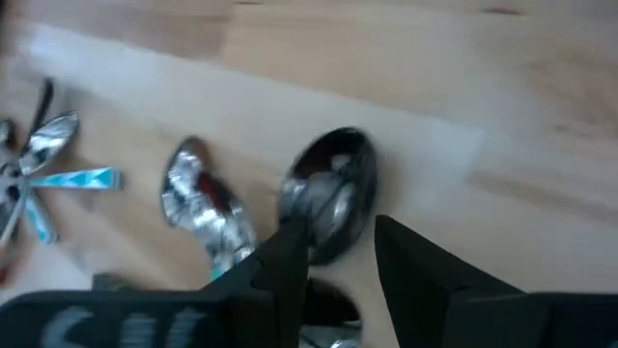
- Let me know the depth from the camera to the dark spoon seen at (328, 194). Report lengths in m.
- 0.119 m.
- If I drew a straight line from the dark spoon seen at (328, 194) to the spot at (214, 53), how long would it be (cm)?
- 12.3 cm.
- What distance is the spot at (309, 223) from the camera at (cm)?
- 12.1 cm.
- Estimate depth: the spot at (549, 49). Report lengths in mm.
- 106 mm.
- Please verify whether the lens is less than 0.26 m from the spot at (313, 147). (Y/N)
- Y.
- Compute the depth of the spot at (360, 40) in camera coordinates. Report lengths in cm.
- 14.0 cm.
